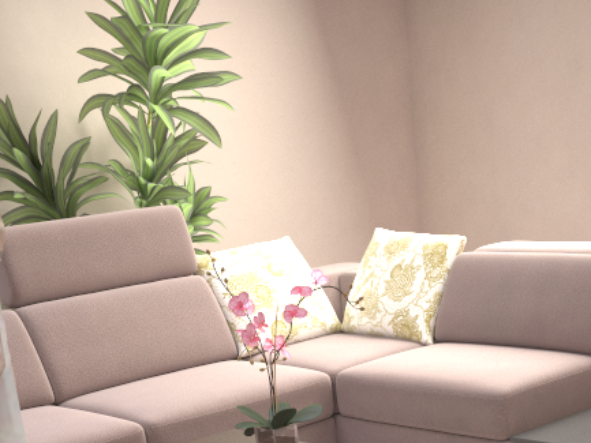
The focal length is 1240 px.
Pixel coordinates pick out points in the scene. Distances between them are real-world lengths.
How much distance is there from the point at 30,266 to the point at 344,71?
2655mm

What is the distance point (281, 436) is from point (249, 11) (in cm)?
350

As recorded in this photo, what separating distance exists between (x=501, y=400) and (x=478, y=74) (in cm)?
307

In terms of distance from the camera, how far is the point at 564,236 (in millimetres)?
6263

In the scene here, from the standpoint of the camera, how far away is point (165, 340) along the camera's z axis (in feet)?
15.0

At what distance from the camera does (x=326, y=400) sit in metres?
4.34

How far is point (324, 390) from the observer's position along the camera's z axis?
4.33 metres

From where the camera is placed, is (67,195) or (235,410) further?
(67,195)

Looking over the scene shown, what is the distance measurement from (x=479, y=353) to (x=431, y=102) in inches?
108

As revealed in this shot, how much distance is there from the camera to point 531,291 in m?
4.40

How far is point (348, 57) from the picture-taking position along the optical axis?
21.9 feet

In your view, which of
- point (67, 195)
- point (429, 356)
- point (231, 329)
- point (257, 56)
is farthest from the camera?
point (257, 56)

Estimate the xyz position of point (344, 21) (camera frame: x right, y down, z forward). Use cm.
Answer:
(25, -95, 665)

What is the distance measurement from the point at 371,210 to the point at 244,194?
844 mm

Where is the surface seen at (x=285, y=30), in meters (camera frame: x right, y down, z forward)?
(-0.03, -0.86, 6.40)

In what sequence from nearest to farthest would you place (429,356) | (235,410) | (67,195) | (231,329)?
(235,410) → (429,356) → (231,329) → (67,195)

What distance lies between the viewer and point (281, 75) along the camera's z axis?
638cm

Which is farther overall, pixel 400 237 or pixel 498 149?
pixel 498 149

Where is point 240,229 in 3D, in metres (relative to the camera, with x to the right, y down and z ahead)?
(-0.26, 0.05, 6.20)

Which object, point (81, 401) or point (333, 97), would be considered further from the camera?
point (333, 97)

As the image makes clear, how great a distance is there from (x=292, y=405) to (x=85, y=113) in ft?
5.39

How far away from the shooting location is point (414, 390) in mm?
4060

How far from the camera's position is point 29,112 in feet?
18.1
